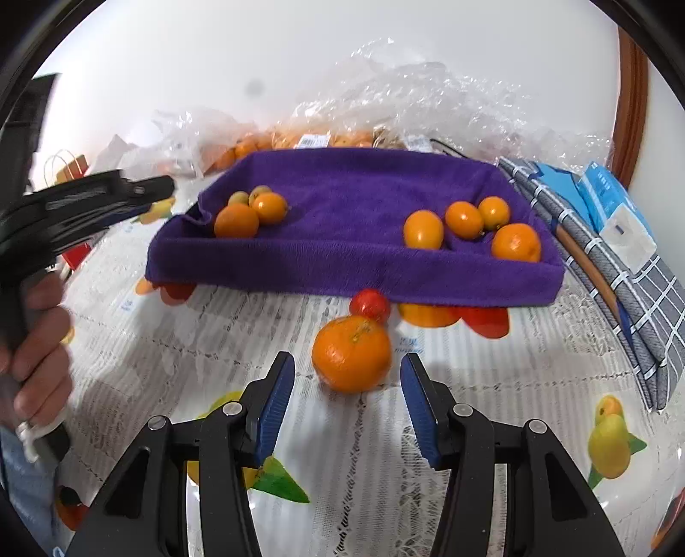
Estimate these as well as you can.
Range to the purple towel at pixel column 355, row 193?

27.3 cm

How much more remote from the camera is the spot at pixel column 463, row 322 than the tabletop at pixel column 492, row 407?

4.2 cm

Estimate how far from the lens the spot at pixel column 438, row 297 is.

16.8 cm

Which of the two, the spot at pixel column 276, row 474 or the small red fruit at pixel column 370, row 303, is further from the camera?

the small red fruit at pixel column 370, row 303

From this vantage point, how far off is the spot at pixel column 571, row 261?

18.7 cm

